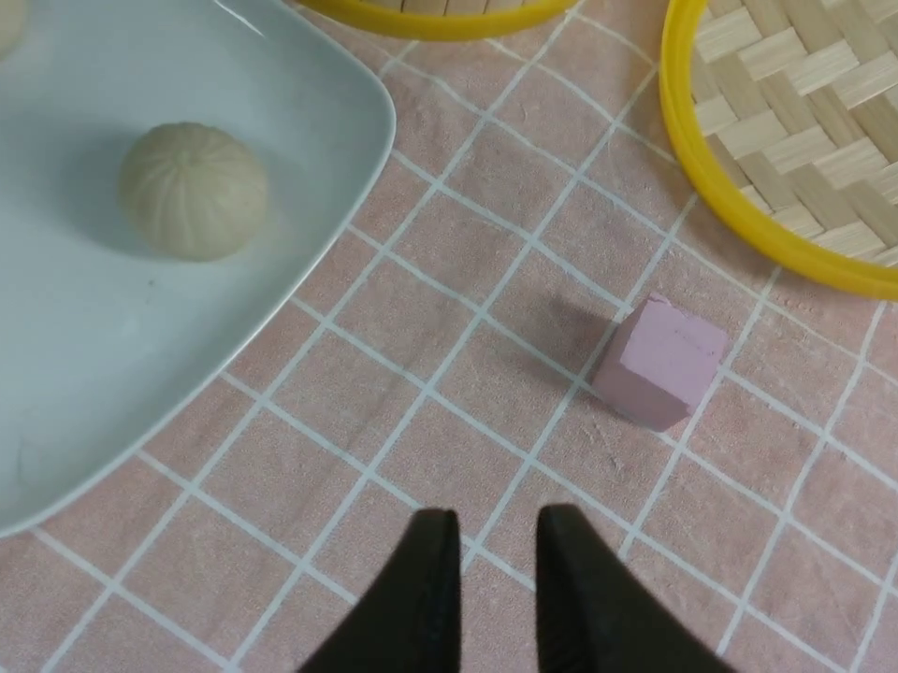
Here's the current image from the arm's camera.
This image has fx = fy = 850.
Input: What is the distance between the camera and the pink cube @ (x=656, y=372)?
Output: 30.9 centimetres
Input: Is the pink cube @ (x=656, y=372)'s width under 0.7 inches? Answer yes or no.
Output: No
